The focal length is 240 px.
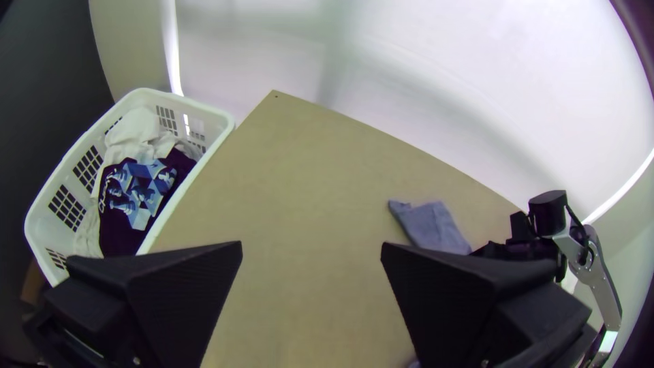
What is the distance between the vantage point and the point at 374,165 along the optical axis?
50.1 cm

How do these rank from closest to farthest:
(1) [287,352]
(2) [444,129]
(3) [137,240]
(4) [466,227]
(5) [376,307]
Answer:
(1) [287,352]
(5) [376,307]
(3) [137,240]
(4) [466,227]
(2) [444,129]

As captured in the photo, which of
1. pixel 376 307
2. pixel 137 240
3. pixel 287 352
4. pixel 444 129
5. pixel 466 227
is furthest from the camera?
pixel 444 129

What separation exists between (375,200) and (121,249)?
55.5 centimetres

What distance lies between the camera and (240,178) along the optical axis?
420 mm

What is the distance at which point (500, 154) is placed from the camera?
1.781 feet

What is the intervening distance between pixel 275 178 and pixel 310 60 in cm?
33.9

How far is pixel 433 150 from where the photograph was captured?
0.64 meters

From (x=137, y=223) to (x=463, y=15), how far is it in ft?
2.81

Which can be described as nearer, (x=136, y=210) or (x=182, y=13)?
(x=136, y=210)

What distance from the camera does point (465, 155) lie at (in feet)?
1.98

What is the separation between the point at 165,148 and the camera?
54.5cm

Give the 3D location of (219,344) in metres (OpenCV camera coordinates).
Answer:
(-0.129, 0.222, 0.262)

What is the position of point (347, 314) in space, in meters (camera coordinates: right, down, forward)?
(0.057, 0.194, 0.322)

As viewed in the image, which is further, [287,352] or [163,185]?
[163,185]

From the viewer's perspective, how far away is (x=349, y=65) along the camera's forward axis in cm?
53.0

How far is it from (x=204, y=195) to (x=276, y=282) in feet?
0.64

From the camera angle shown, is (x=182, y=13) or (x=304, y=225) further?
(x=182, y=13)

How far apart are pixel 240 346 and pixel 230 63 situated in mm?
701

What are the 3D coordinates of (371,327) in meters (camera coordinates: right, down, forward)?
(0.096, 0.218, 0.314)

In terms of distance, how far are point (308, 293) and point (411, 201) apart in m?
0.29

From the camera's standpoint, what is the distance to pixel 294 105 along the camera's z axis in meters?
0.56

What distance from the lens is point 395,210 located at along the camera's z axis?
0.43 meters
